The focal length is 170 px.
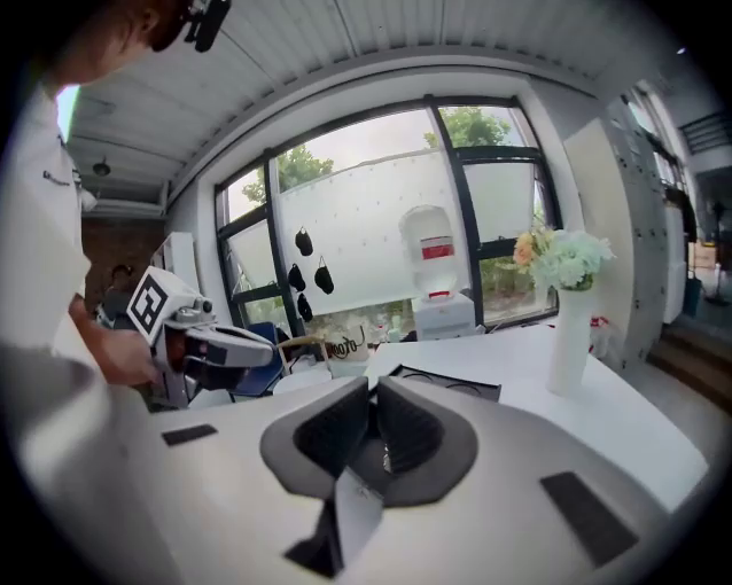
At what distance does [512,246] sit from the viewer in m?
1.119

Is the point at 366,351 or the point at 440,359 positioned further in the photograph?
the point at 366,351

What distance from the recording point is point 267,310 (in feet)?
6.034

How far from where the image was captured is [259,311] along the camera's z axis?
1.873 m

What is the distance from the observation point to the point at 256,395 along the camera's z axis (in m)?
0.979

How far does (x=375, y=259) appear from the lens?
1459 mm

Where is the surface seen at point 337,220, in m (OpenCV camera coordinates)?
(-0.254, -0.642, 1.469)

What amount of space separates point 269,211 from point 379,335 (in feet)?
5.222

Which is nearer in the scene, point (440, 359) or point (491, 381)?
point (491, 381)

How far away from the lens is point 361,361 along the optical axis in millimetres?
1336

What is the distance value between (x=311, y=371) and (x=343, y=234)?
1.160 metres

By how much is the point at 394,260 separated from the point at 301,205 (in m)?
1.047

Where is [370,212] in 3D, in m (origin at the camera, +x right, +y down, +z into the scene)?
(0.032, -0.684, 1.398)

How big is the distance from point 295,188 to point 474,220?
1.655 metres

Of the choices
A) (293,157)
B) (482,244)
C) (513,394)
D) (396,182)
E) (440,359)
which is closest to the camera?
(513,394)

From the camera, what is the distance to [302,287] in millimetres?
1640

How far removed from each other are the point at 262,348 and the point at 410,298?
1385mm

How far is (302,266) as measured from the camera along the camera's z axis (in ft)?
5.294

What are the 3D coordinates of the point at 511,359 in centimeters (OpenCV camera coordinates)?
(43.4, 20.5, 40.8)

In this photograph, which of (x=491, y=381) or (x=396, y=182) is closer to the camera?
(x=491, y=381)

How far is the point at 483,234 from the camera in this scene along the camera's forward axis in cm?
125.1

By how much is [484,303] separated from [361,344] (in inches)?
46.40

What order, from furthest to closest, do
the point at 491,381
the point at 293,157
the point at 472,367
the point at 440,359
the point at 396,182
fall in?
the point at 293,157, the point at 396,182, the point at 440,359, the point at 472,367, the point at 491,381
